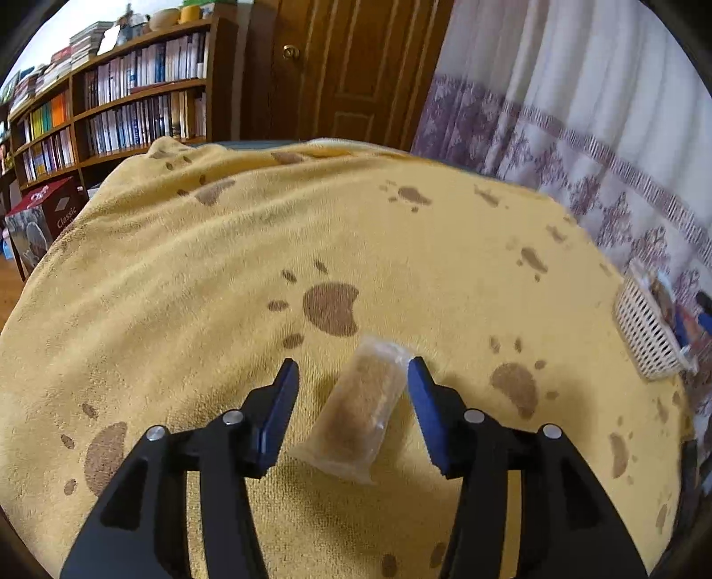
Q: I need to know which of the point at (x=337, y=193) and the point at (x=577, y=186) is farther from the camera.
A: The point at (x=577, y=186)
Q: What distance separates the point at (x=494, y=130) from the point at (x=552, y=330)?
A: 842 millimeters
Q: which is deeper the point at (x=214, y=269) or the point at (x=366, y=210)
A: The point at (x=366, y=210)
